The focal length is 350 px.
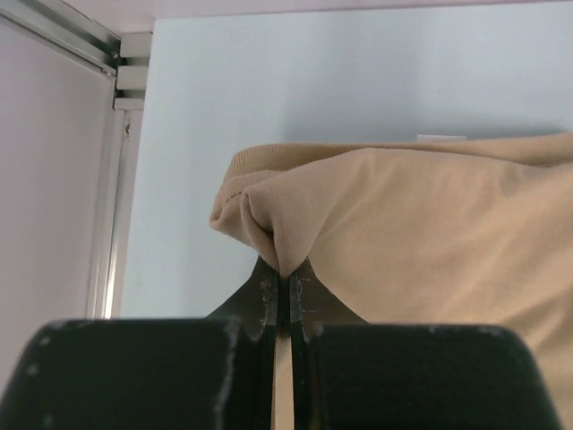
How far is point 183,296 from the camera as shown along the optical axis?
280mm

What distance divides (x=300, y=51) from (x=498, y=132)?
147mm

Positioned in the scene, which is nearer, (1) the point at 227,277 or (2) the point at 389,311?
(2) the point at 389,311

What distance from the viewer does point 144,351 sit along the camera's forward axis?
3.2cm

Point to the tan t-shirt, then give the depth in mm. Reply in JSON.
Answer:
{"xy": [403, 224], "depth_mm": 208}

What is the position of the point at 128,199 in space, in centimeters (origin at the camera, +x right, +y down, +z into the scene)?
(-14.4, -1.4, 31.4)

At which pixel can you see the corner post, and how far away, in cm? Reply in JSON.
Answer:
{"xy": [120, 81], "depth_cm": 32.6}

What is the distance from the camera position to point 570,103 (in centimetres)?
20.7

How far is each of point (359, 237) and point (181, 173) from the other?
15.8cm

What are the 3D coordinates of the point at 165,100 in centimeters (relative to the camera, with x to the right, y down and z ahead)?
(-10.2, -9.6, 29.0)

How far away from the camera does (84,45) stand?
315 mm

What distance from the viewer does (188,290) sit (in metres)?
0.278

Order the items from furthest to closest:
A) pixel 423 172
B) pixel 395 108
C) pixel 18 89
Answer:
1. pixel 18 89
2. pixel 395 108
3. pixel 423 172

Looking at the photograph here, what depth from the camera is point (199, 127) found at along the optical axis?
0.280m

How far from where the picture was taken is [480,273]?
210 mm

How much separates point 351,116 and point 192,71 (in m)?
0.137

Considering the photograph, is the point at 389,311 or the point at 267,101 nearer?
the point at 389,311

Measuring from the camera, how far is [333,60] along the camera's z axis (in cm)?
25.0

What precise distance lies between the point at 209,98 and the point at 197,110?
0.014 metres
